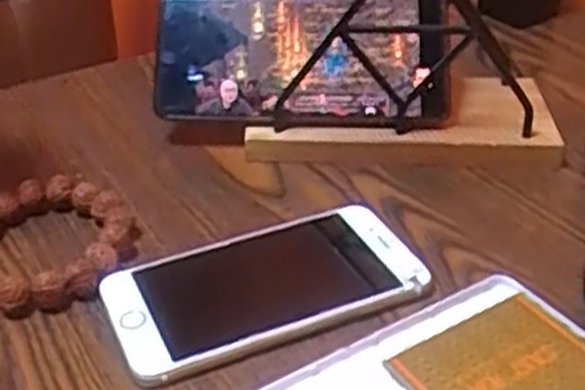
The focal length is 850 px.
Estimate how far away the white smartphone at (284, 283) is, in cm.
37.3
